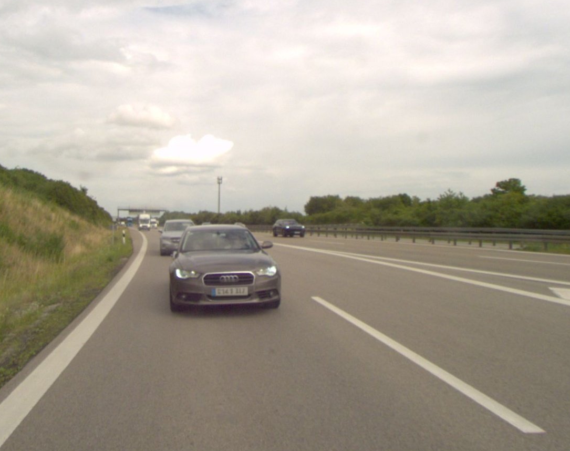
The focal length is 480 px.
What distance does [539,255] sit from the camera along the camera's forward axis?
22.2 meters

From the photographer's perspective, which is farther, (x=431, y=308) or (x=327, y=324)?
(x=431, y=308)

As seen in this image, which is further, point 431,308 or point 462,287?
point 462,287

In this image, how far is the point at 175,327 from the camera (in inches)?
288

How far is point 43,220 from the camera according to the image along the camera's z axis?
99.9 feet

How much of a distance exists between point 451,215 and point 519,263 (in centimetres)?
4543

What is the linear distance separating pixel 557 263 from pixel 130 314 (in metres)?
15.5

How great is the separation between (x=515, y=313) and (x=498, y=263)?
957 cm

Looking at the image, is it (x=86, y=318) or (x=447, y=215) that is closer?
(x=86, y=318)

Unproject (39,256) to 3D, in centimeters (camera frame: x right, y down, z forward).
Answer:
(-1125, 139, 2006)

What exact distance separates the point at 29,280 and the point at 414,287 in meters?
11.8

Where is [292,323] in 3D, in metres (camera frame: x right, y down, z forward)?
(0.03, 1.56, 7.72)

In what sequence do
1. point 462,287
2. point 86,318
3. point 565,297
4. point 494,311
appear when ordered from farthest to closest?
point 462,287 > point 565,297 > point 494,311 > point 86,318

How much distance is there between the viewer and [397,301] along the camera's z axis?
9888mm

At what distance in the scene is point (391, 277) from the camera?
13514 mm

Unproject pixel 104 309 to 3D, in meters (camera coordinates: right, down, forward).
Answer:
(-3.53, 1.62, 8.71)

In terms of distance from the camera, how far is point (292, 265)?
17063 millimetres

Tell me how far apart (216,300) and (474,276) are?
8.59m

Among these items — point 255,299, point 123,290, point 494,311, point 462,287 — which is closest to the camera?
point 255,299

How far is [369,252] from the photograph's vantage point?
23475mm

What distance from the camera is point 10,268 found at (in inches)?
551

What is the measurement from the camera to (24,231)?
2267 cm

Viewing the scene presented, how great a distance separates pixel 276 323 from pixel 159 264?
1087cm
